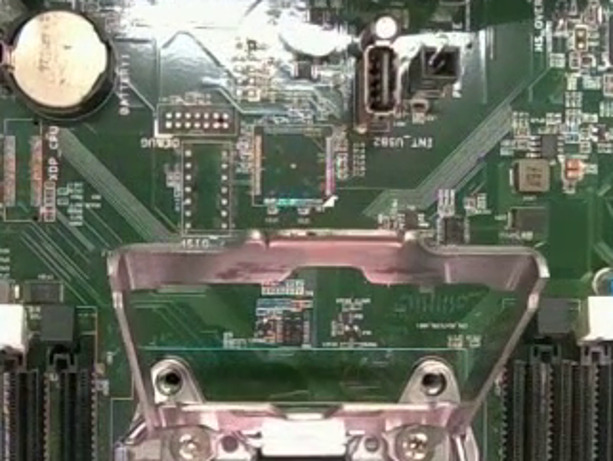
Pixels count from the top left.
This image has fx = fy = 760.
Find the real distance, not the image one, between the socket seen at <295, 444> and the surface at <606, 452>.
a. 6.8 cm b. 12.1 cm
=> a
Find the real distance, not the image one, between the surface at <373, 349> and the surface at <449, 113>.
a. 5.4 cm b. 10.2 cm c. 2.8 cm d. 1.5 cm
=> a
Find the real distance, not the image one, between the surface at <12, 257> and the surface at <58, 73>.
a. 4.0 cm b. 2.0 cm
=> a
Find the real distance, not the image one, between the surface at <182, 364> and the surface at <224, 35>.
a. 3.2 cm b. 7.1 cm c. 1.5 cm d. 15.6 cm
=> b
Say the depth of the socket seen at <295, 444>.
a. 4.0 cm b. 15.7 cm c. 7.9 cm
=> b
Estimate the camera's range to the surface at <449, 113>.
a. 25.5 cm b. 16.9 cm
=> b
